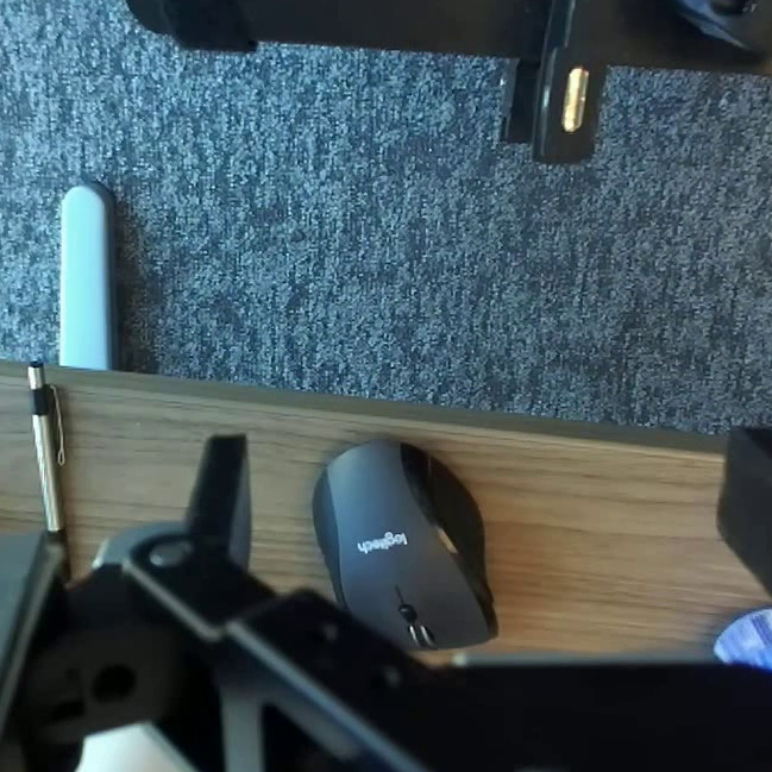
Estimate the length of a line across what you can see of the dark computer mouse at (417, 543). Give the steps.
Real size ~ 6.6 cm
Endpoints: (323, 557), (483, 534)
Size in pixels = sqrt((483 - 323)**2 + (557 - 534)**2) = 162 px
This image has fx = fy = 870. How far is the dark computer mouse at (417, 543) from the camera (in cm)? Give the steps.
Depth = focal length * real size / size in pixels = 870 * 6.6 / 162 = 35.4 cm
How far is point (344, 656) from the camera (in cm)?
8.8
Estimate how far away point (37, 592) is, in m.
0.105
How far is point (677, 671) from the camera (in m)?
0.095
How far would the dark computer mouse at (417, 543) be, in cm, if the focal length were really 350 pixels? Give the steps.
Depth = focal length * real size / size in pixels = 350 * 6.6 / 162 = 14.3 cm
